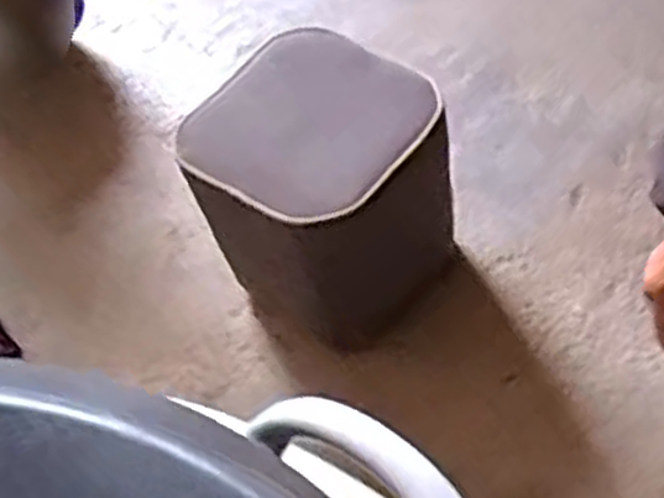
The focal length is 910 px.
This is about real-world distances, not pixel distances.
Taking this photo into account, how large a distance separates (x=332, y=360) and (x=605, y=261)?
46.7 cm

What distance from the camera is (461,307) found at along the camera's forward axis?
54.69 inches

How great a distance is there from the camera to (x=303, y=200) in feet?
3.909

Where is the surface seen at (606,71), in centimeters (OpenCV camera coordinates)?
(51.5, -33.5, 169.8)

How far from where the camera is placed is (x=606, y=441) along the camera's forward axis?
124.5cm

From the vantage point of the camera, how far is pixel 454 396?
1318mm

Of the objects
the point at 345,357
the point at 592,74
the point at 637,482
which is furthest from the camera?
the point at 592,74

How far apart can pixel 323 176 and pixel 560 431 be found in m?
0.491

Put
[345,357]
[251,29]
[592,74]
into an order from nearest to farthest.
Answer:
[345,357] < [592,74] < [251,29]

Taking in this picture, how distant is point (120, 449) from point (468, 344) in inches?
34.92

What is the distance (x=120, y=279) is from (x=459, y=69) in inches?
28.84

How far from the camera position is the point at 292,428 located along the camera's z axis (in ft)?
1.891

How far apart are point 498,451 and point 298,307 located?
0.370 m

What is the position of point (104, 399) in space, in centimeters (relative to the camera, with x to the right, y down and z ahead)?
(-13.7, 9.3, 57.8)

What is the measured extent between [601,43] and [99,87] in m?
0.966

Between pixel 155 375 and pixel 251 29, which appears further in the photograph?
pixel 251 29

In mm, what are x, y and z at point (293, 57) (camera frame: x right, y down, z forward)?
(-48, -258, 1301)

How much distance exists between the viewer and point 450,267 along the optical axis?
137.5 cm

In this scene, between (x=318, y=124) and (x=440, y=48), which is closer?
(x=318, y=124)

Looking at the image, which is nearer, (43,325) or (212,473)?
(212,473)

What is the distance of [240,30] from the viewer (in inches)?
75.17

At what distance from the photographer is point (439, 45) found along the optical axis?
5.808 feet

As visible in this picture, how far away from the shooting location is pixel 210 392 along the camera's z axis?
1404mm
